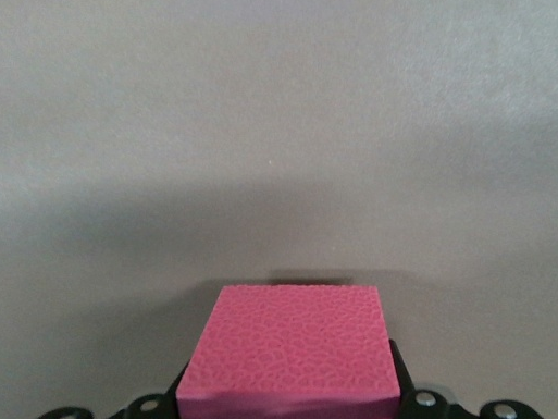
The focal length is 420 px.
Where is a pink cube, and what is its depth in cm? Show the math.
Location: (288, 380)
Opposite edges: (185, 373), (395, 373)
Apparent size = 395 - 185 = 210 px
Actual size ~ 6.1 cm
Depth = focal length * actual size / apparent size = 420 * 6.1 / 210 = 12.2 cm
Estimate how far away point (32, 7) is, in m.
0.179
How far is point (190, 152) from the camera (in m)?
0.187
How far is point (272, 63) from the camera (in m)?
0.180
